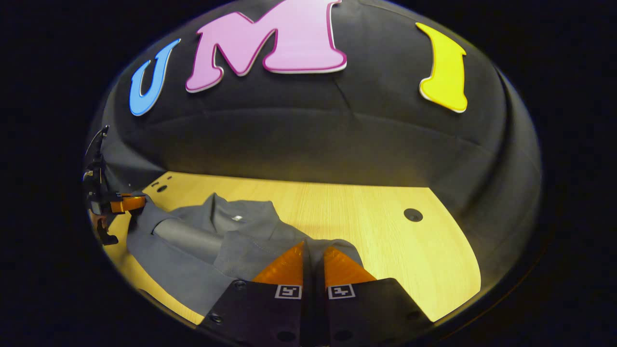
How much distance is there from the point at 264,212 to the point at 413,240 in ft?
1.09

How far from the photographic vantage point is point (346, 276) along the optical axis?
0.08 meters

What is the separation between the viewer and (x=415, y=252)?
211 mm

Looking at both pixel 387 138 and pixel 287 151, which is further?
pixel 287 151

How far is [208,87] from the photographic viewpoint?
0.23 meters

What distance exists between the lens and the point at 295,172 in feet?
1.36

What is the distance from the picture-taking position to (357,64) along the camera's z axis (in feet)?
0.66

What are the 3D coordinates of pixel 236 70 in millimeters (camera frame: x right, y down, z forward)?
(-146, -245, 211)

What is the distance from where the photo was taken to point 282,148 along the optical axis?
358 mm

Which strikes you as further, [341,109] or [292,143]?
[292,143]

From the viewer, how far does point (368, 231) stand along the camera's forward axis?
28.0 centimetres

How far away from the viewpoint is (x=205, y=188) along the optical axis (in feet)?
1.34

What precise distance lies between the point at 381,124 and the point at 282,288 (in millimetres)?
344

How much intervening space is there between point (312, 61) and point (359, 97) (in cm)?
12.0

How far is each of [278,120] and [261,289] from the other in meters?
0.32

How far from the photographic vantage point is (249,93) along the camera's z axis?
0.26 meters

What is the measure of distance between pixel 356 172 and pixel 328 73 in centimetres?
27.9

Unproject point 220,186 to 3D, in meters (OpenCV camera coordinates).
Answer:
(-0.278, 0.031, 0.422)

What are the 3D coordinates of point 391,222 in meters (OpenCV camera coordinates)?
(0.181, 0.113, 0.294)

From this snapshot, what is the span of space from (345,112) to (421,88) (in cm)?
18.4

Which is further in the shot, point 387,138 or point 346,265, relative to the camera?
point 387,138

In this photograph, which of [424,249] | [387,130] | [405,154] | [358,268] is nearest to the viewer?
[358,268]

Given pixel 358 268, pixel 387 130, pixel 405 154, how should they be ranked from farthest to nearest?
pixel 405 154 > pixel 387 130 > pixel 358 268
